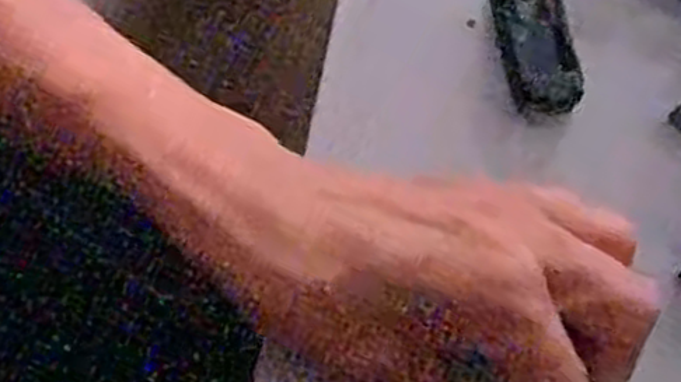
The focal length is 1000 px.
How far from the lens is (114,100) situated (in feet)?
0.954

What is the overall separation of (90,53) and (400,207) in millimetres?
107

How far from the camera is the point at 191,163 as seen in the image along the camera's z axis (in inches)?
11.00

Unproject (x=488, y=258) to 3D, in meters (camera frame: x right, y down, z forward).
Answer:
(0.038, 0.017, 0.264)

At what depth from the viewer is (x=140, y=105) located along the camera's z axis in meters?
0.292

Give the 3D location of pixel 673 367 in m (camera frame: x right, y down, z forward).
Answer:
(0.107, 0.057, 0.331)

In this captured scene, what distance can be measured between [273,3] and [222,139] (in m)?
0.409

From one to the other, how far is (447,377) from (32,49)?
6.13 inches

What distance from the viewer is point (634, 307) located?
0.288m

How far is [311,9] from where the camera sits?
684 millimetres

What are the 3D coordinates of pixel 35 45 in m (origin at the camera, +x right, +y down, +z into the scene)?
(-0.093, -0.044, 0.297)

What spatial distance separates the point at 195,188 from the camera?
0.912 ft

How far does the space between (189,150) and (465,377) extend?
0.328 feet

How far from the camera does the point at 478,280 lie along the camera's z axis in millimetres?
263

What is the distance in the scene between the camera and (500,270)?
263 millimetres

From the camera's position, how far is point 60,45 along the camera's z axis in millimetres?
299
